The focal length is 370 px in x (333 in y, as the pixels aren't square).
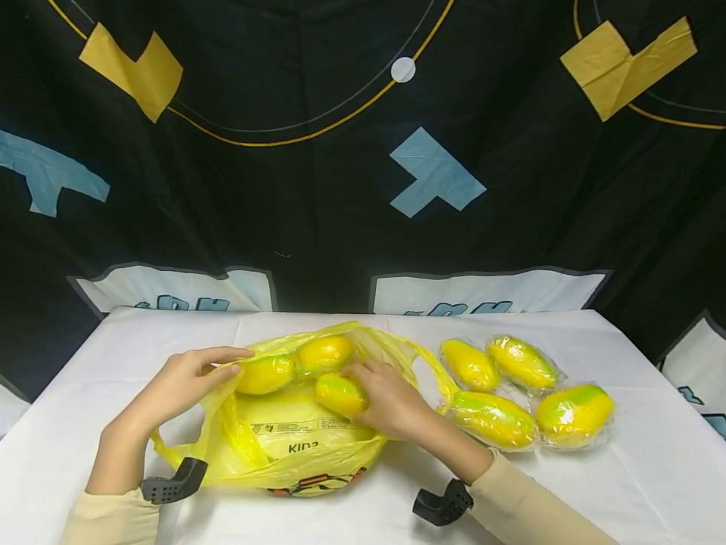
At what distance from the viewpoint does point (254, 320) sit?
27.95 inches

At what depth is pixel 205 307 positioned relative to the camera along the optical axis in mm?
707

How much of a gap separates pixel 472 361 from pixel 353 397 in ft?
0.636

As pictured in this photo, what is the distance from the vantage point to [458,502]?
0.379 metres

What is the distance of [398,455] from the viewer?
1.641ft

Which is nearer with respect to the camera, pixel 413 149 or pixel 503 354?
pixel 413 149

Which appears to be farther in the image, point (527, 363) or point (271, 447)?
point (527, 363)

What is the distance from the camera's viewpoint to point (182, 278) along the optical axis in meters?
0.646

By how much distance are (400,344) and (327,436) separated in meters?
0.174

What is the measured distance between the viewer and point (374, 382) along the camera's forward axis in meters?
0.448

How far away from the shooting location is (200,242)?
0.566 m

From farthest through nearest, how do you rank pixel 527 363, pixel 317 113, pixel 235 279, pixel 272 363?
pixel 235 279 > pixel 527 363 > pixel 272 363 > pixel 317 113

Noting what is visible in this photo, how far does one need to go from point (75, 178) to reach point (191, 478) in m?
0.475

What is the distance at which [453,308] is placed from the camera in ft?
2.439

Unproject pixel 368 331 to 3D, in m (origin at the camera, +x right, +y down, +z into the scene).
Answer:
(0.006, 0.090, 0.502)

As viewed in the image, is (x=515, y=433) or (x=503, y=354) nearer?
(x=515, y=433)

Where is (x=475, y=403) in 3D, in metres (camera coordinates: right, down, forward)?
(0.145, 0.192, 0.497)

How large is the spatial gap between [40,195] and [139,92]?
0.210 metres

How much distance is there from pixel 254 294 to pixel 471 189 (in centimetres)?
43.5

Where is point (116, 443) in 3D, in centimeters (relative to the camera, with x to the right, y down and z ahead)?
(-22.7, 17.6, 32.1)

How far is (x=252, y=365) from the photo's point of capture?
0.504m

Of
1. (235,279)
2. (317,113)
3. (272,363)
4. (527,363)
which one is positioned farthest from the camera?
(235,279)

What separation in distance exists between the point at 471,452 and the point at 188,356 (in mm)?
321
